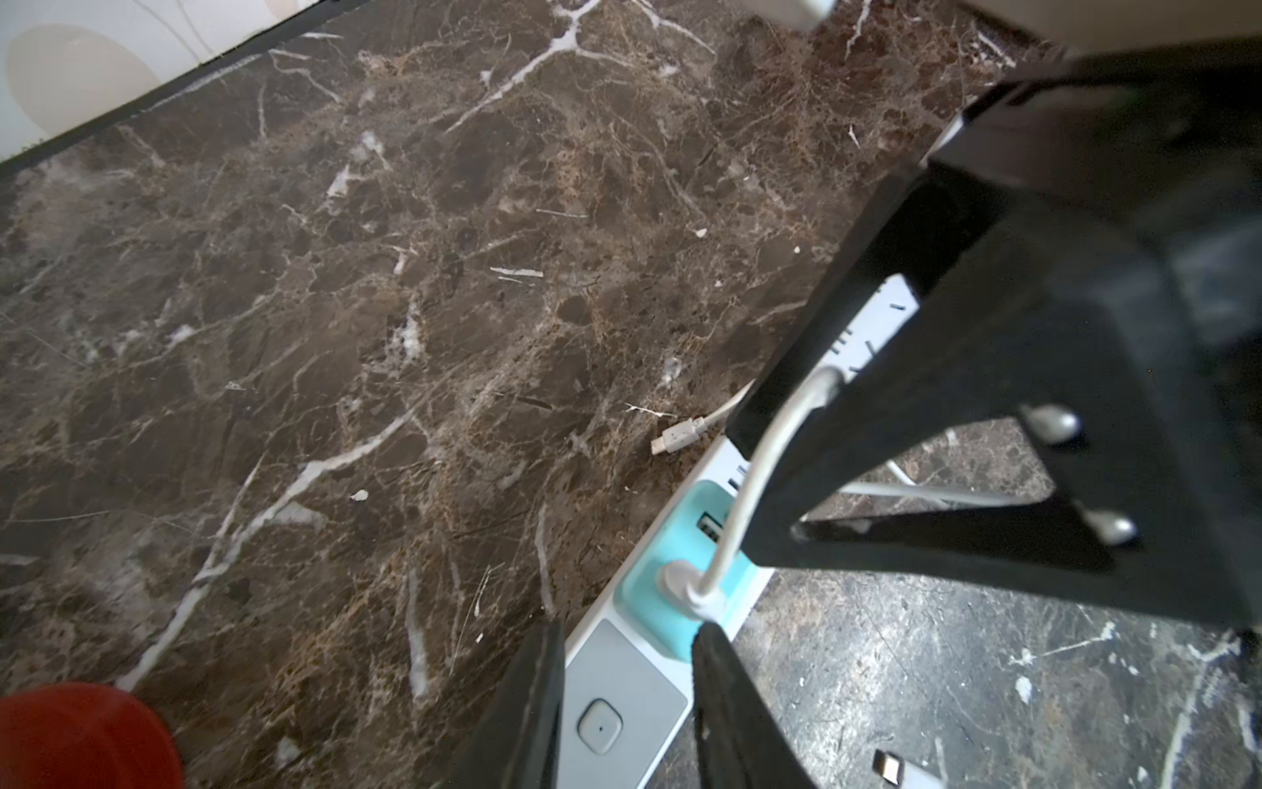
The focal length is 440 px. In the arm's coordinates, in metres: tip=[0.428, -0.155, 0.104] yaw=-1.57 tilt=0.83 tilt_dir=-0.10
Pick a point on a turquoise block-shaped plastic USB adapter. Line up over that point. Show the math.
Turquoise block-shaped plastic USB adapter: pixel (690, 530)
Spot straight below the gripper: (605, 616)
Error right in the picture ≈ 0.030 m
Error up in the picture ≈ 0.027 m
Picture right, in the arm's axes = (cos(yaw), sin(yaw)) = (cos(-1.57), sin(-1.57)) = (0.001, -1.000)
Picture up, in the arm's axes = (-sin(yaw), cos(yaw)) = (1.000, 0.001)
Move = error right × picture right + error up × picture up = 0.030 × (0.001, -1.000) + 0.027 × (1.000, 0.001) = (0.027, -0.030) m
New position = tip + move = (0.428, -0.155) + (0.027, -0.030) = (0.455, -0.185) m
Distance to move = √(0.027² + (-0.030)²) = 0.040 m
Lined up before the move (within 0.02 m)? 0.040 ≥ 0.02, so no
